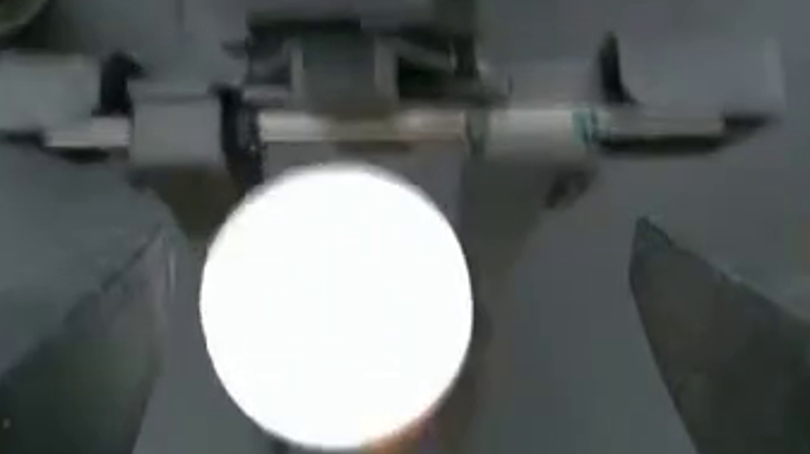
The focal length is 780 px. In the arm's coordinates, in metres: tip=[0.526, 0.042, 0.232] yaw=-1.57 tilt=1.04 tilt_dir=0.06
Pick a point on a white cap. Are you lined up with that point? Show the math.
White cap: at (335, 289)
Going straight down, the gripper lands at: (406, 330)
Offset right in the image ≈ -0.011 m
Offset up in the image ≈ 0.008 m
Image right, in the arm's axes = (cos(yaw), sin(yaw)) = (cos(-1.57), sin(-1.57)) = (0.001, -1.000)
Image up, in the arm's axes = (-sin(yaw), cos(yaw)) = (1.000, 0.001)
Move = offset right × image right + offset up × image up = -0.011 × (0.001, -1.000) + 0.008 × (1.000, 0.001) = (0.008, 0.011) m
Target = tip + move = (0.526, 0.042) + (0.008, 0.011) = (0.534, 0.053) m
Length of the move = √(0.008² + 0.011²) = 0.014 m
Lined up (within 0.02 m)? 0.014 < 0.02, so yes
